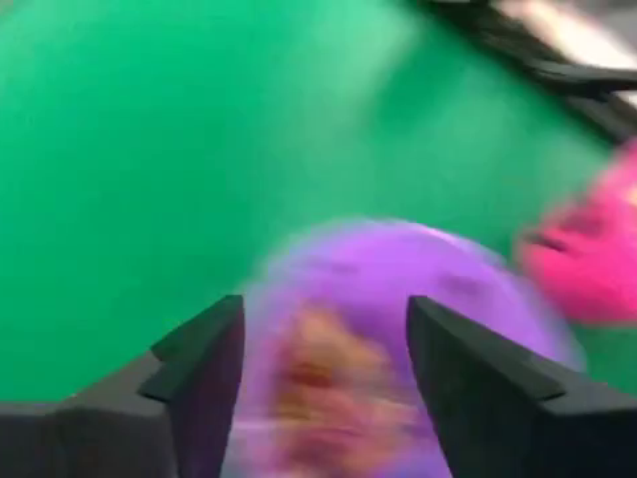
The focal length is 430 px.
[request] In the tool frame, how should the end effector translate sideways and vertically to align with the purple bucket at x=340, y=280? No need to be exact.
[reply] 2 cm to the right / 6 cm down
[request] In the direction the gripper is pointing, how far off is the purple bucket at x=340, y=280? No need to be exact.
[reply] 15 cm
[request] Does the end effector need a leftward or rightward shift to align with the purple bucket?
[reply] Right
